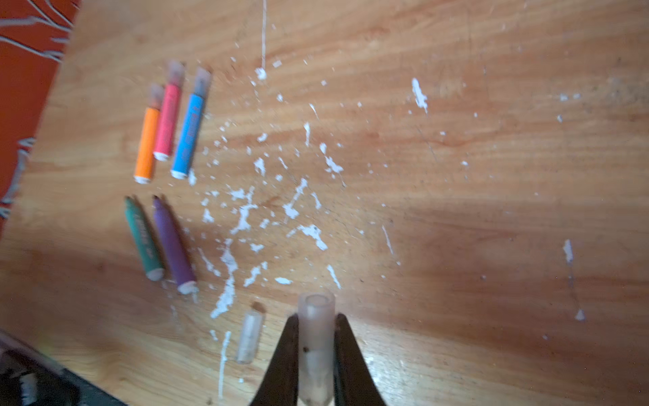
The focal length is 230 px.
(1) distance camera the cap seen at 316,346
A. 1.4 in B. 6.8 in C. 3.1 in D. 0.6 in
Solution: C
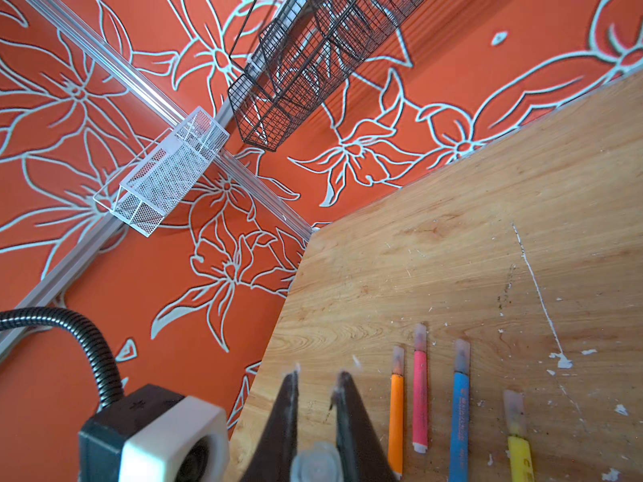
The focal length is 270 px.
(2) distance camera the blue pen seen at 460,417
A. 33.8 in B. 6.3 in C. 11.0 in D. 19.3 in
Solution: C
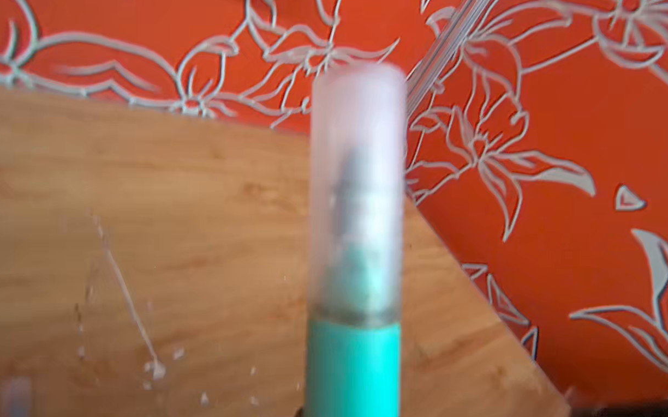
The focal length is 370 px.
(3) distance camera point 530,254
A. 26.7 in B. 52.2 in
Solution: A
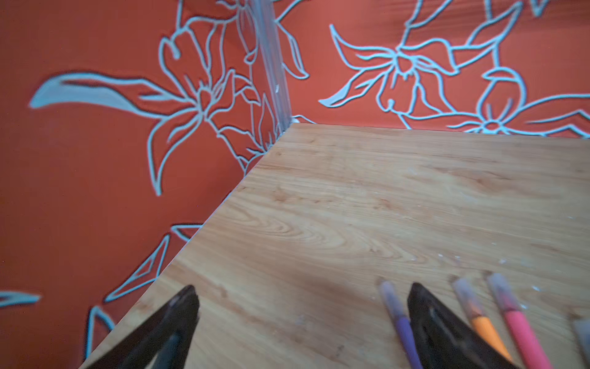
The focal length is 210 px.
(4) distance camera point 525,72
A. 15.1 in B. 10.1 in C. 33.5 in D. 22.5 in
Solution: A
